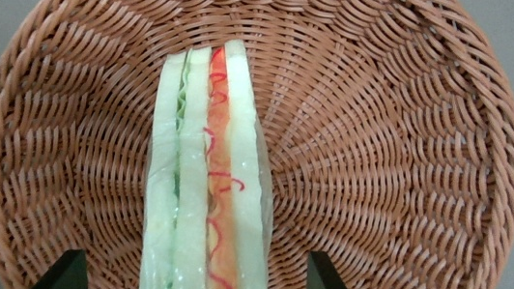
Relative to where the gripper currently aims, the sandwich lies 0.2 cm right and 2.4 cm up.
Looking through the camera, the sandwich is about 15.2 cm away.
